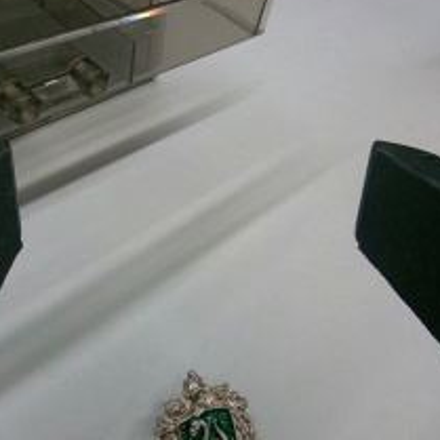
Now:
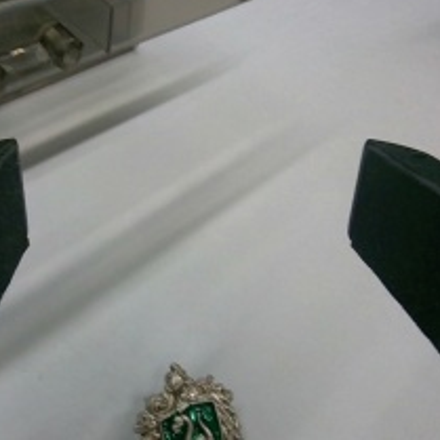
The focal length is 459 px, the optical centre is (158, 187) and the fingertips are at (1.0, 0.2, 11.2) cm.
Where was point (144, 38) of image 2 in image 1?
[163, 70]
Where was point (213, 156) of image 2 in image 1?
[230, 179]
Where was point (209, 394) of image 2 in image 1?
[225, 401]
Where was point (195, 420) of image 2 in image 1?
[211, 425]
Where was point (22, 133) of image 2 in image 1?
[50, 157]
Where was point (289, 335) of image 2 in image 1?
[303, 348]
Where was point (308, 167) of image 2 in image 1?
[321, 188]
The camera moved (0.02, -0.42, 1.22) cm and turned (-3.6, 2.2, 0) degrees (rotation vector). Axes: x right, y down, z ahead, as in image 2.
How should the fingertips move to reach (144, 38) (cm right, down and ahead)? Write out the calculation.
Same point in image 1: (163, 70)
Lens distortion: small
With the camera's turn undone = (163, 70) rotated by (3.6, -2.2, 0) degrees = (145, 39)
Shift in x = 145 − 144 = 1 px, too small to triangulate
Depth ≈ 16.9 cm
Right of the camera = (x − centre x) × depth ÷ focal length = (144 − 158) × 16.9 ÷ 459 = -0.5 cm
Down from the camera = (y − centre y) × depth ÷ focal length = (38 − 187) × 16.9 ÷ 459 = -5.5 cm
Offset = (right, down, depth) − fingertips = (-0.5, -5.5, 16.9) − (1.0, 0.2, 11.2) = (-1.5, -5.7, 5.7) cm
Would closing now pinch that exact spot? no
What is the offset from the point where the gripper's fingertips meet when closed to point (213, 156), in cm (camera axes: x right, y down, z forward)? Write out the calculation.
Same point in image 1: (230, 179)
Lens distortion: small
With the camera's turn undone = (230, 179) rotated by (3.6, -2.2, 0) degrees = (212, 150)
Shift in y = 150 − 156 = -6 px, too small to triangulate
Depth ≈ 23.4 cm
Right of the camera = (x − centre x) × depth ÷ focal length = (213 − 158) × 23.4 ÷ 459 = 2.8 cm
Down from the camera = (y − centre y) × depth ÷ focal length = (156 − 187) × 23.4 ÷ 459 = -1.6 cm
Offset = (right, down, depth) − fingertips = (2.8, -1.6, 23.4) − (1.0, 0.2, 11.2) = (1.8, -1.8, 12.2) cm
Would closing now pinch that exact spot? no
